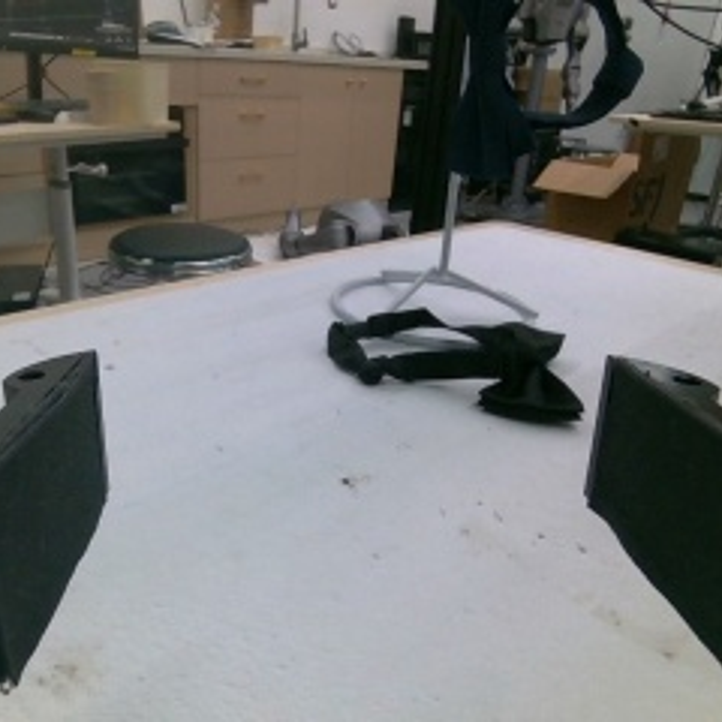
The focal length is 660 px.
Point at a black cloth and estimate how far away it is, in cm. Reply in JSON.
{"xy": [533, 398], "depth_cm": 31.3}
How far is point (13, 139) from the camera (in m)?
1.34
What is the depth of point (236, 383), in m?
0.34
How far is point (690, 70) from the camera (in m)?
3.68
